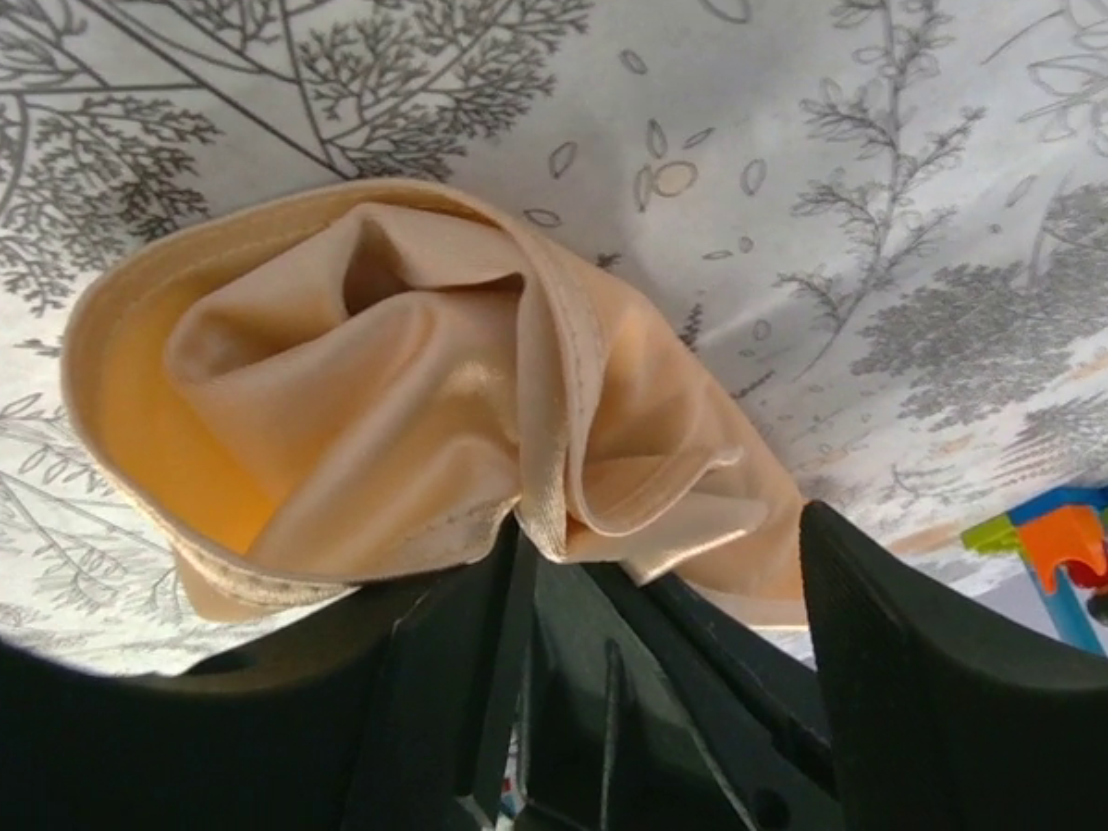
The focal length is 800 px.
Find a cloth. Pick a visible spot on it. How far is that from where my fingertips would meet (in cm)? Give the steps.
Where the fingertips would meet: at (659, 496), depth ≈ 14.9 cm
Cloth: at (365, 376), depth ≈ 11.1 cm
Ahead = object depth - fingertip depth = 11.1 - 14.9 = -3.8 cm
Right of the fingertips ≈ -4.1 cm
Down from the fingertips ≈ -2.1 cm
Total distance = √(ahead² + right² + down²) = √((-3.8)² + (-4.1)² + (-2.1)²) = 6.0 cm
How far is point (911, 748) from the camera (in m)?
0.079
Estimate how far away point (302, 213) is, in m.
0.107
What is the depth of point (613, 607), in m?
0.164
